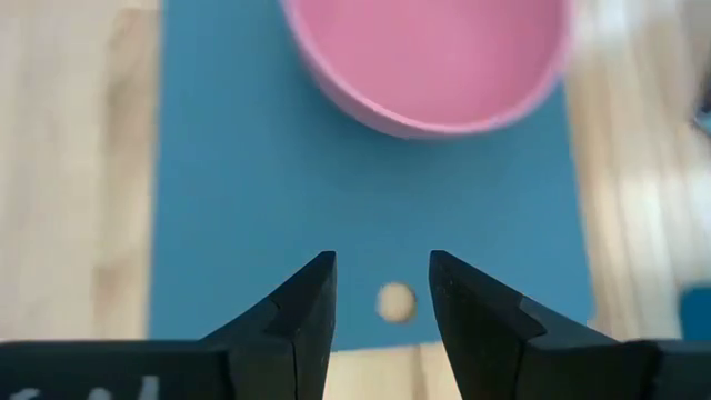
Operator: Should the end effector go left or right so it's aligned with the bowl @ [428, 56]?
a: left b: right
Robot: b: right
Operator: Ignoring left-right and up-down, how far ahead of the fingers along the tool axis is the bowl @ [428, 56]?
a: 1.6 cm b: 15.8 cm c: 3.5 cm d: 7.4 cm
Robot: b: 15.8 cm
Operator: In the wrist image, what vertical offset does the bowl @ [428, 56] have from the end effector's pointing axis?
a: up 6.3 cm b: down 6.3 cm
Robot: a: up 6.3 cm
